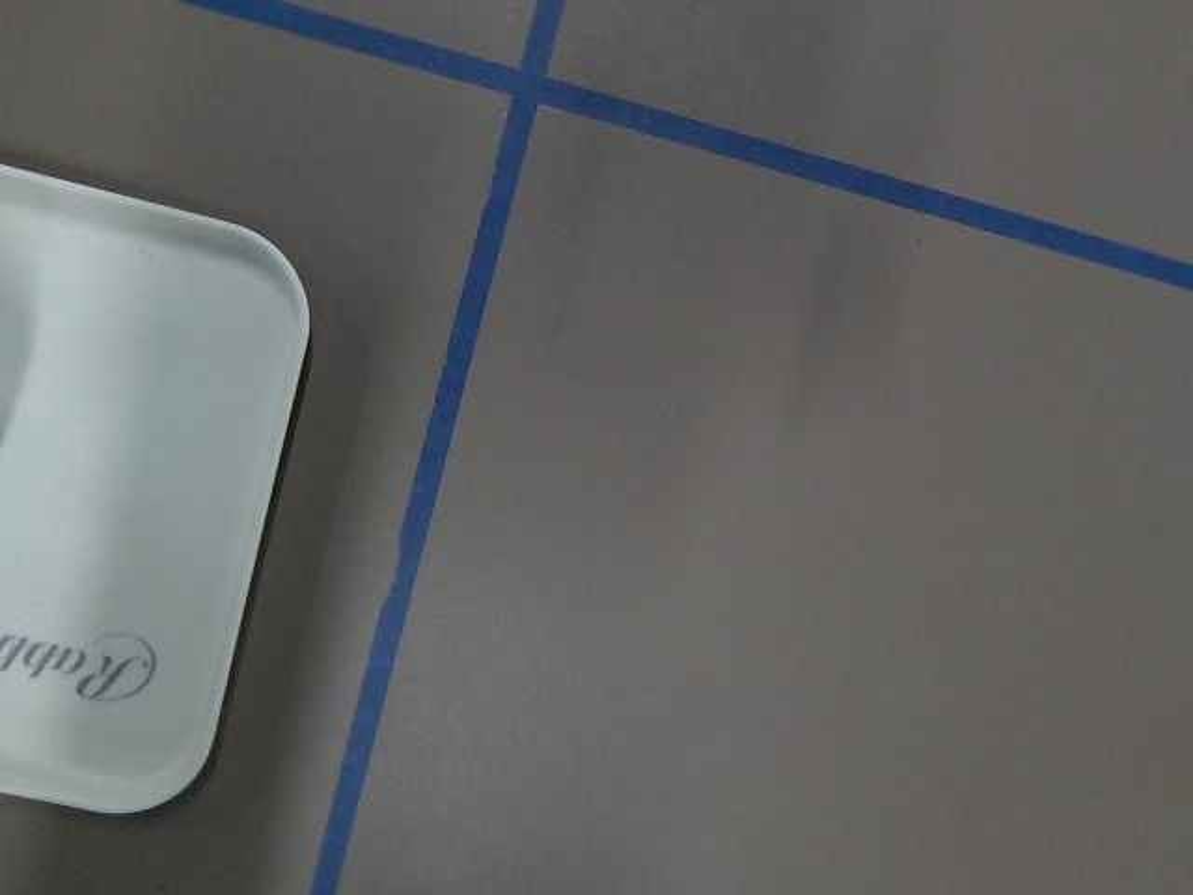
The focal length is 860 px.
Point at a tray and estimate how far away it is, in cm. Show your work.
Position in the image: (155, 325)
Opposite edges: (154, 206), (154, 804)
Span in the image = 804 - 206 = 598 px
True span ≈ 22.4 cm
Depth = focal length * true span / span in the image = 860 * 22.4 / 598 = 32.2 cm
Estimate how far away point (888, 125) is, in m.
0.338
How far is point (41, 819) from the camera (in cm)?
33.0
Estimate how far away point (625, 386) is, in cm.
33.7
